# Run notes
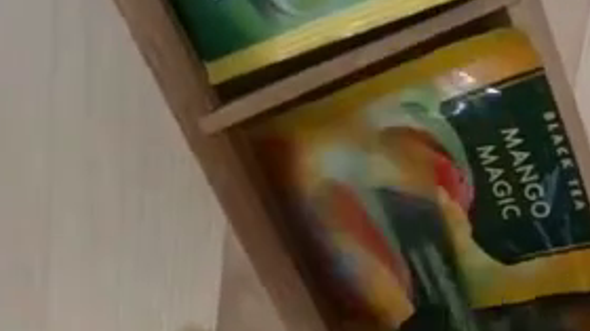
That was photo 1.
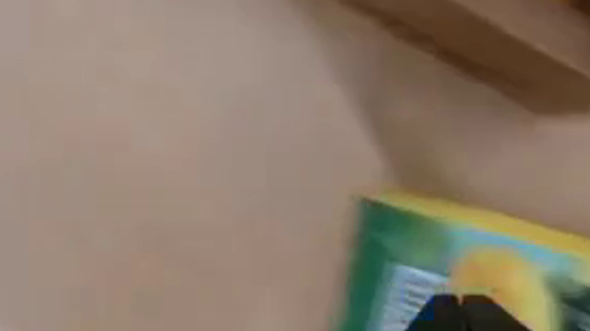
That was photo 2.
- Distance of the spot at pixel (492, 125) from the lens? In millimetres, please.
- 147 mm.
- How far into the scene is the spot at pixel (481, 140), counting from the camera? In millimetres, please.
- 148 mm.
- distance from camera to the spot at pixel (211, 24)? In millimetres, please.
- 152 mm.
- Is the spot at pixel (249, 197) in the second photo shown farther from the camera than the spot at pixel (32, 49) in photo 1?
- No.
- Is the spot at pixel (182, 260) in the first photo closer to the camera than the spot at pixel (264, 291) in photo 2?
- No.
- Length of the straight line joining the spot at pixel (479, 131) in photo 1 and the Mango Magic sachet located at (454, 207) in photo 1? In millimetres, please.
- 18 mm.
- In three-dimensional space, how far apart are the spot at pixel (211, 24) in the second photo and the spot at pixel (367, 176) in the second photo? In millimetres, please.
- 46 mm.
